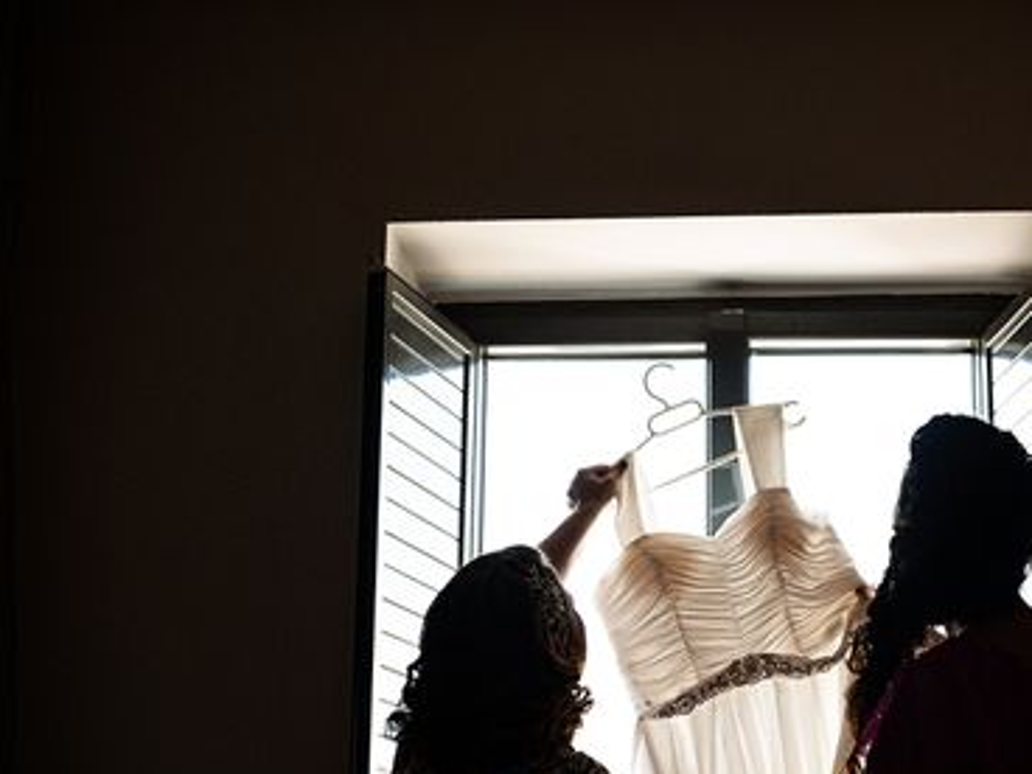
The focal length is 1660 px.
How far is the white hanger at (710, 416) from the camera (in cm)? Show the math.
Endpoints: (640, 374), (804, 424)
Actual size: about 27.0 cm
Size in the image = sqrt((804 - 640)^2 + (424 - 374)^2) = 171 px
Depth = focal length * actual size / size in the image = 1660 * 27.0 / 171 = 262.1 cm
